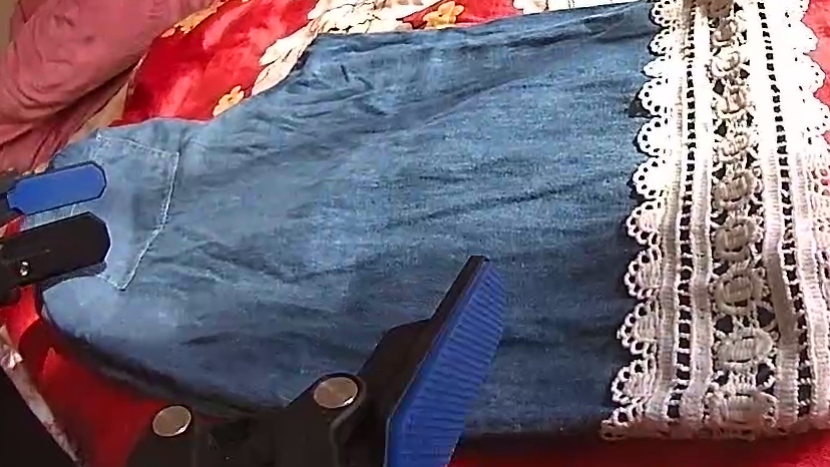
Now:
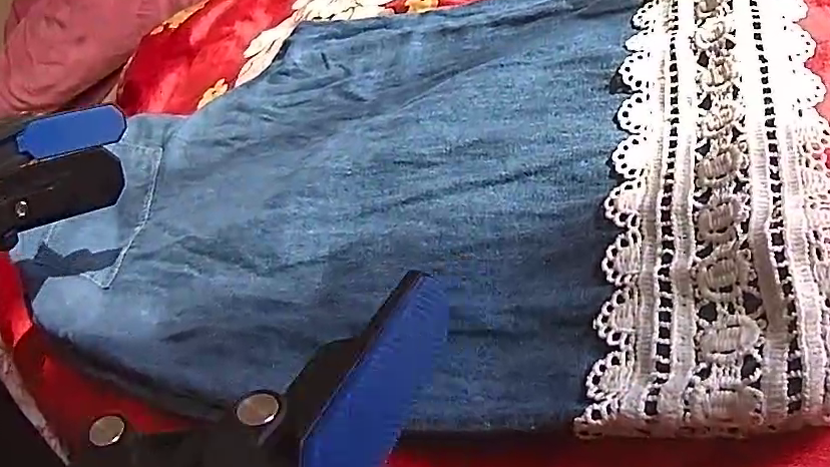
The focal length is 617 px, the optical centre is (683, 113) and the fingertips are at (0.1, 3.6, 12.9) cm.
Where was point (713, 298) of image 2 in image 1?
[729, 311]
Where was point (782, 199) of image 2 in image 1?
[793, 222]
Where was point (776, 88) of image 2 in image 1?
[787, 117]
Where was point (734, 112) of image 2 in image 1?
[748, 139]
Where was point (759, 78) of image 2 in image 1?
[771, 107]
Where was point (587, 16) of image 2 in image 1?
[606, 40]
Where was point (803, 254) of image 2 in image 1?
[812, 272]
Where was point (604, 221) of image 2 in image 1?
[626, 239]
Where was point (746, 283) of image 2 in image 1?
[760, 298]
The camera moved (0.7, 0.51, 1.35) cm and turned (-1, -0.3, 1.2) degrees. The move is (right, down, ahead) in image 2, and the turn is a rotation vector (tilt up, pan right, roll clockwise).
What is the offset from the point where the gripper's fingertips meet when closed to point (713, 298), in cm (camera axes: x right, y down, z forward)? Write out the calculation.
Match in image 1: (729, 311)
Lens distortion: small
With the camera's turn undone = (729, 311) rotated by (1, 0.3, -1.2) degrees = (736, 298)
Parallax in x = 736 - 713 = 23 px
Pixels from centre = 736 - 683 = 53 px
Depth = (focal length * move right - pixels from centre * move ahead) / parallax = (617 * 0.7 - 53 * 1.35) / 23 = (431.9 - 71.55) / 23 = 360.35 / 23 = 15.7 cm
Right of the camera ≈ 0.8 cm
Down from the camera ≈ 4.9 cm
Offset = (right, down, depth) - fingertips = (0.8, 4.9, 15.7) - (0.1, 3.6, 12.9) = (0.7, 1.3, 2.8) cm
Between the fingers? no
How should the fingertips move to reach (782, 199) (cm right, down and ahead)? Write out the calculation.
Match in image 1: (793, 222)
Lens distortion: small
With the camera's turn undone = (793, 222) rotated by (1, 0.3, -1.2) degrees = (798, 209)
Parallax in x = 798 - 782 = 16 px
Pixels from centre = 798 - 683 = 115 px
Depth = (focal length * move right - pixels from centre * move ahead) / parallax = (617 * 0.7 - 115 * 1.35) / 16 = (431.9 - 155.25) / 16 = 276.65 / 16 = 17.3 cm
Right of the camera = (x - centre x) * depth / focal length = (782 - 683) * 17.3 / 617 = 2.8 cm
Down from the camera = (y - centre y) * depth / focal length = (199 - 113) * 17.3 / 617 = 2.4 cm
Offset = (right, down, depth) - fingertips = (2.8, 2.4, 17.3) - (0.1, 3.6, 12.9) = (2.7, -1.2, 4.4) cm
Between the fingers? no
